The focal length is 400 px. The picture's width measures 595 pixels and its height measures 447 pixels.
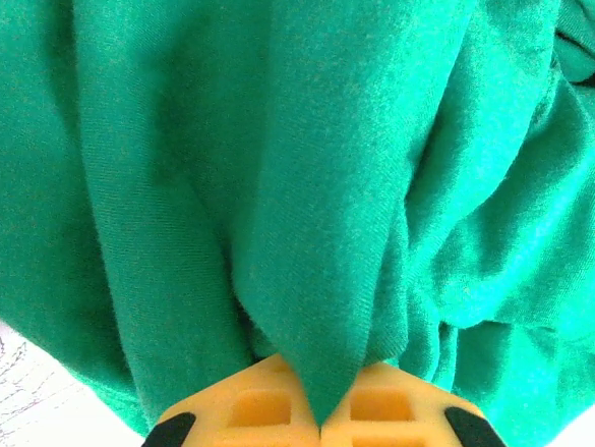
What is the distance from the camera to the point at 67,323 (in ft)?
0.34

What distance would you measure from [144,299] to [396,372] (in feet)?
0.20

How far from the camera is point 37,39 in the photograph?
0.324 ft

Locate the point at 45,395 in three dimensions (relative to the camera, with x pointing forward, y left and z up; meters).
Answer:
(0.124, 0.078, -0.053)

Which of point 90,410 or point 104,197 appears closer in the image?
point 104,197

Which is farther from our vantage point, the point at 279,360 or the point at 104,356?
the point at 104,356

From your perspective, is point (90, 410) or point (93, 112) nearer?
point (93, 112)

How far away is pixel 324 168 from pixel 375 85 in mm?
20

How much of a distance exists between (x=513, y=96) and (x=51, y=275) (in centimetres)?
13.0

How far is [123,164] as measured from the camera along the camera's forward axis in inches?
3.76

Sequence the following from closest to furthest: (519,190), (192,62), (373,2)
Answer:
(373,2), (192,62), (519,190)

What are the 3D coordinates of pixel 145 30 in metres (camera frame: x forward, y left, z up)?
(0.095, 0.036, 0.046)

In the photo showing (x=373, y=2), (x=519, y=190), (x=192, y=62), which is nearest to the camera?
(x=373, y=2)

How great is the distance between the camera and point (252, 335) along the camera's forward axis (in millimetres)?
102

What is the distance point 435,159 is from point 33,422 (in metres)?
0.14

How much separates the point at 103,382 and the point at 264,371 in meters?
0.06

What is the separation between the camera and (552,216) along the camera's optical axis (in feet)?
0.40

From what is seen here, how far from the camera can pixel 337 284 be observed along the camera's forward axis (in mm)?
77

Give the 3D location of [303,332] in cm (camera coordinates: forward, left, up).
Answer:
(7.9, -0.1, -2.2)

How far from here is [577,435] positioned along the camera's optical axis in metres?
0.25

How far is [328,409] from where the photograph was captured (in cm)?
6.4

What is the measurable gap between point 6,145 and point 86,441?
95 mm

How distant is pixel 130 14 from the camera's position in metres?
0.09
